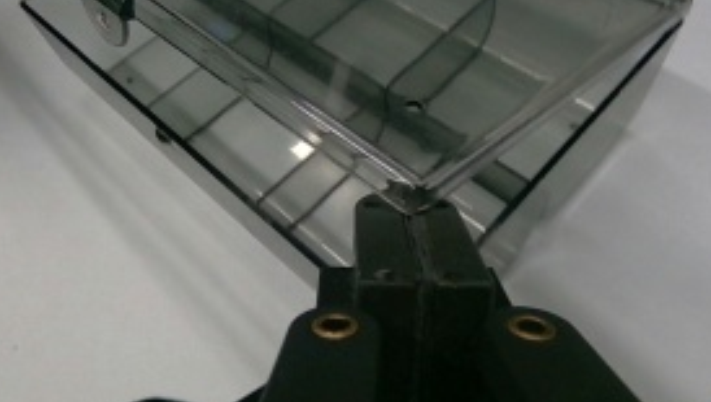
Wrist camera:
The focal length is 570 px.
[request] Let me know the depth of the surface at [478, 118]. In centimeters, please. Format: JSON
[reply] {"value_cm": 19.9}
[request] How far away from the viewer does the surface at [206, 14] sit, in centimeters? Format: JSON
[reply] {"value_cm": 22.9}
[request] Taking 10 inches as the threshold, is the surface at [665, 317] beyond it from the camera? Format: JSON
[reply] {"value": false}
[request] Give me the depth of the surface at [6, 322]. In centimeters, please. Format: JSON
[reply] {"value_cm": 18.1}
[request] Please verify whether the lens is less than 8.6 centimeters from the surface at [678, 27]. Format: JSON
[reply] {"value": false}
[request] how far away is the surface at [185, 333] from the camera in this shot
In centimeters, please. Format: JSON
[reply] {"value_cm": 17.2}
